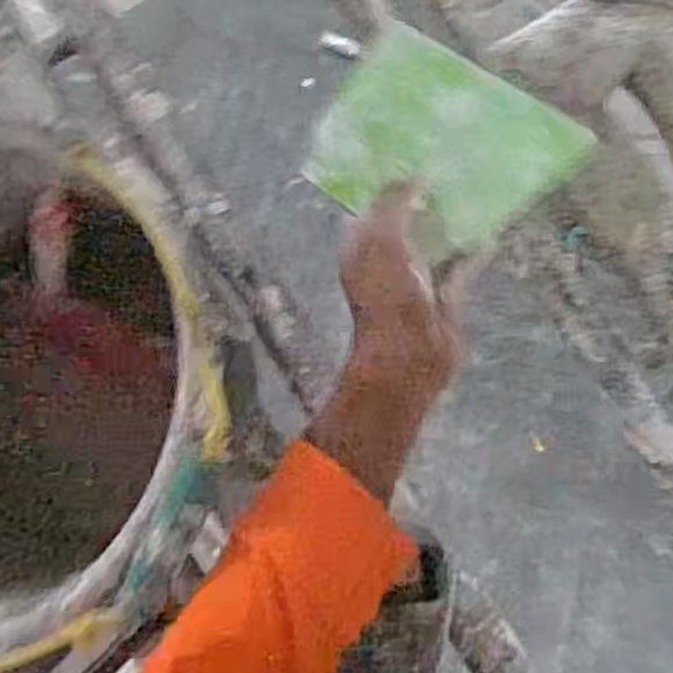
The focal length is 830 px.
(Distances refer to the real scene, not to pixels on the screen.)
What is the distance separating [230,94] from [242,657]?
501 mm

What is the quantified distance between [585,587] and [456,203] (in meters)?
0.32

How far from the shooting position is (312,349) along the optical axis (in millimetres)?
672

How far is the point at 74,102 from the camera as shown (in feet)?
2.33

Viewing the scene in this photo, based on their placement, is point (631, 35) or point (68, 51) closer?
point (631, 35)

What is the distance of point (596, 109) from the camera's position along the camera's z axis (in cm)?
62.8

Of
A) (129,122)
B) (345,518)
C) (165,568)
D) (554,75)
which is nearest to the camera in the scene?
(165,568)

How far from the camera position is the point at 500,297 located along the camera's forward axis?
2.093 ft

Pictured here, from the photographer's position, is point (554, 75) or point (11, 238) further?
point (554, 75)

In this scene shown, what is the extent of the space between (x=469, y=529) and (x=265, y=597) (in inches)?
10.27

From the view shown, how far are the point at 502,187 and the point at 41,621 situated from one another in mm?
342

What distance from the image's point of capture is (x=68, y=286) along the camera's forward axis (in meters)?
0.58

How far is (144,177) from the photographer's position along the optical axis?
44.3cm

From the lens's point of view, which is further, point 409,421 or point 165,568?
point 409,421

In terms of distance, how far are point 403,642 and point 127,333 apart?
279mm

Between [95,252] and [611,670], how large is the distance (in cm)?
47.5

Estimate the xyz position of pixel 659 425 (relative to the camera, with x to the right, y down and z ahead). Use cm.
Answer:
(25.1, 6.9, 61.3)

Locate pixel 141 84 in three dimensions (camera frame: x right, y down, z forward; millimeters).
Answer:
(-156, -211, 711)

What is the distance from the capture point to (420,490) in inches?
25.01

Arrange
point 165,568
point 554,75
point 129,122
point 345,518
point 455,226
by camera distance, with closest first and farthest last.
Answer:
point 165,568 < point 345,518 < point 455,226 < point 554,75 < point 129,122

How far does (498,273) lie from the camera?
0.64m

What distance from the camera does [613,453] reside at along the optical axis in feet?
2.04

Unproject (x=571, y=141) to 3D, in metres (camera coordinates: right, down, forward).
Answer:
(0.151, -0.124, 0.503)
